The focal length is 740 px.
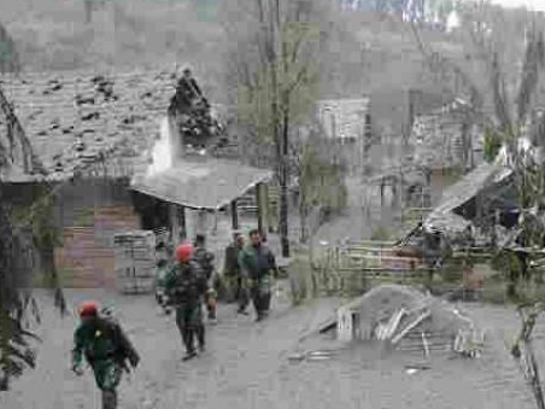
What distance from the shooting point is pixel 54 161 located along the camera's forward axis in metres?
14.8

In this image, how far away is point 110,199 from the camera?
49.4 feet

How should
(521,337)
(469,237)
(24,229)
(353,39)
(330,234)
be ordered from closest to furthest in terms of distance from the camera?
1. (521,337)
2. (24,229)
3. (469,237)
4. (330,234)
5. (353,39)

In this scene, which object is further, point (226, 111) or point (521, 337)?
point (226, 111)

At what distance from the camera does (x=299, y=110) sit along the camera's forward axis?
760 inches

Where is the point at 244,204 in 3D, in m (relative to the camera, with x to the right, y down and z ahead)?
(-1.12, 0.00, 29.85)

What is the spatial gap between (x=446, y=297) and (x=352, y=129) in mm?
28219

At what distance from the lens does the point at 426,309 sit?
1006 centimetres

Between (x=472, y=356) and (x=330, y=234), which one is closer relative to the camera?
(x=472, y=356)

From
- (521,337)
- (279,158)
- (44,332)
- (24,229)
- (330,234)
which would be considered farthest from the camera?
(330,234)

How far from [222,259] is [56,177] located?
4.83 metres

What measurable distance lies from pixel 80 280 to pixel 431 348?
820cm

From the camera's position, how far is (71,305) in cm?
1401

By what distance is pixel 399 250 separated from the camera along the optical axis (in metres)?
14.6

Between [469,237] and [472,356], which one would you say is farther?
[469,237]

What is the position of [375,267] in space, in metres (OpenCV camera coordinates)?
(1.94, 1.18, 13.95)

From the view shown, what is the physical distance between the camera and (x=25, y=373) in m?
9.79

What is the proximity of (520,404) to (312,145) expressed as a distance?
18.5m

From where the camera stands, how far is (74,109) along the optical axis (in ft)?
53.5

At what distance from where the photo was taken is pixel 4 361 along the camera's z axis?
4.84 m

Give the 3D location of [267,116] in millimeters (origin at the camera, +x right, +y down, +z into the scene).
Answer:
(-134, -2245, 18998)

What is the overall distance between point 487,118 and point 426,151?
23.8 meters

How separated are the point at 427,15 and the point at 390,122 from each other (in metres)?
30.5
